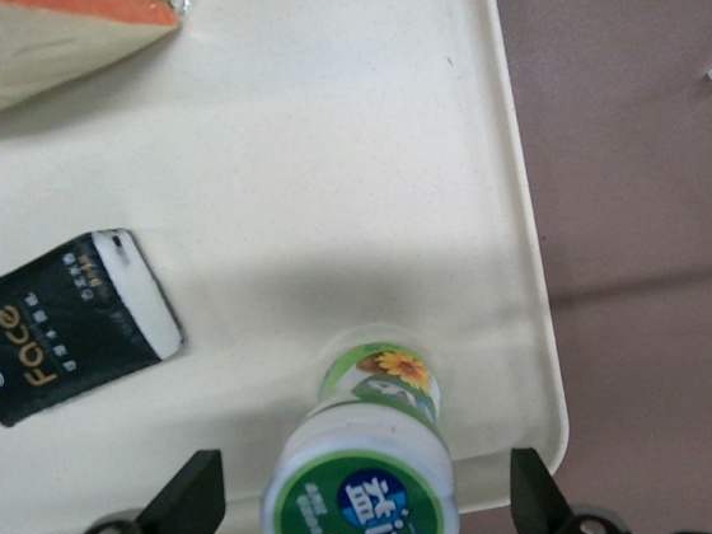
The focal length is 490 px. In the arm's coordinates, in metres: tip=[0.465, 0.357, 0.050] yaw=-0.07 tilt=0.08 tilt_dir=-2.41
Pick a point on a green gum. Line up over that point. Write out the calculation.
Green gum: pixel (368, 478)
Spot straight below the gripper: (371, 453)
Gap right in the picture ≈ 0.003 m
Gap up in the picture ≈ 0.009 m (as if seen from straight overhead; perspective puts the point's pixel below the landing spot)
Picture right, in the arm's axes = (cos(yaw), sin(yaw)) = (cos(-0.07), sin(-0.07)) = (0.998, -0.070)
Picture up, in the arm's axes = (-sin(yaw), cos(yaw)) = (0.070, 0.998)
Move = gap right * picture right + gap up * picture up = 0.003 * (0.998, -0.070) + 0.009 * (0.070, 0.998) = (0.004, 0.009) m
New position = tip + move = (0.465, 0.357) + (0.004, 0.009) = (0.469, 0.366) m
Distance to move = sqrt(0.004^2 + 0.009^2) = 0.010 m
Lined up to begin with (within 0.02 m)? 0.010 < 0.02, so yes
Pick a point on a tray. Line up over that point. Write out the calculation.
Tray: pixel (319, 146)
Spot straight below the gripper: (371, 453)
Gap right in the picture ≈ -0.024 m
Gap up in the picture ≈ 0.100 m
Picture right, in the arm's axes = (cos(yaw), sin(yaw)) = (cos(-0.07), sin(-0.07)) = (0.998, -0.070)
Picture up, in the arm's axes = (-sin(yaw), cos(yaw)) = (0.070, 0.998)
Move = gap right * picture right + gap up * picture up = -0.024 * (0.998, -0.070) + 0.100 * (0.070, 0.998) = (-0.017, 0.101) m
New position = tip + move = (0.465, 0.357) + (-0.017, 0.101) = (0.448, 0.458) m
Distance to move = sqrt((-0.017)^2 + 0.101^2) = 0.102 m
Lined up to begin with (within 0.02 m)? 0.102 >= 0.02, so no
